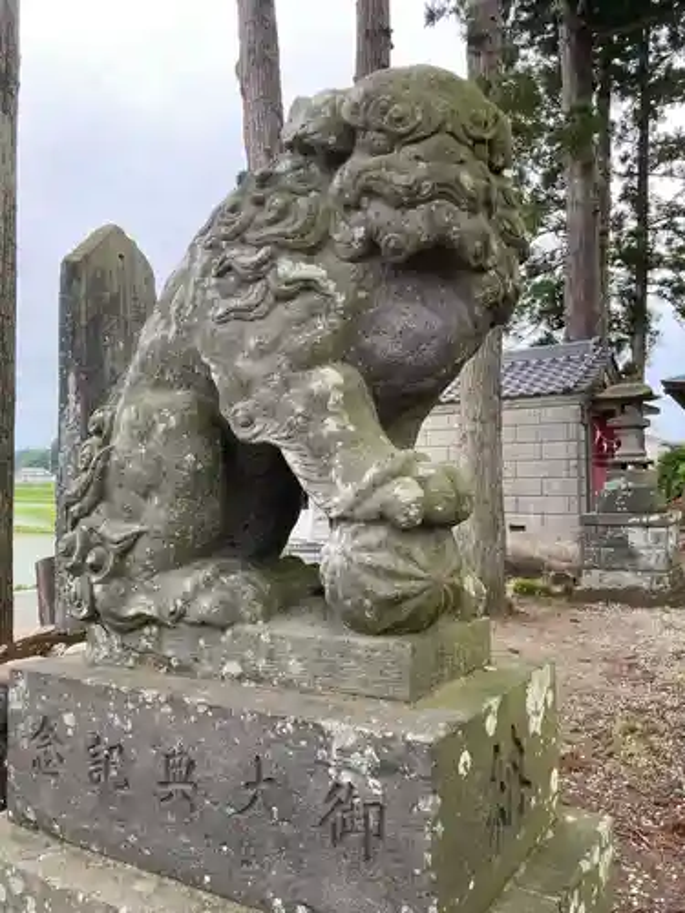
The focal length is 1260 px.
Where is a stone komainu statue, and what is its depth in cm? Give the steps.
Position in the image: (307, 373)
Opposite edges: (165, 625), (461, 83)
Size in pixels = sqrt((461 - 165)^2 + (625 - 83)^2) = 618 px
True size: about 94.0 cm
Distance = focal length * true size / size in pixels = 1260 * 94.0 / 618 = 191.7 cm
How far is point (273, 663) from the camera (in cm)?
188.3
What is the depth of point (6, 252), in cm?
261.2
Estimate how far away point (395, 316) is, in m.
1.912
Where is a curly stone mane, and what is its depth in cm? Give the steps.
Position in the image: (373, 192)
Opposite edges: (201, 243), (508, 152)
Size in pixels = sqrt((508 - 201)^2 + (243 - 152)^2) = 320 px
True size: about 48.5 cm
Distance = focal length * true size / size in pixels = 1260 * 48.5 / 320 = 191.0 cm
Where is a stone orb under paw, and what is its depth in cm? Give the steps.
Position in the image: (391, 576)
Opposite edges: (322, 572), (461, 581)
Size in pixels = sqrt((461 - 322)^2 + (581 - 572)^2) = 139 px
True size: about 20.3 cm
Distance = focal length * true size / size in pixels = 1260 * 20.3 / 139 = 184.0 cm
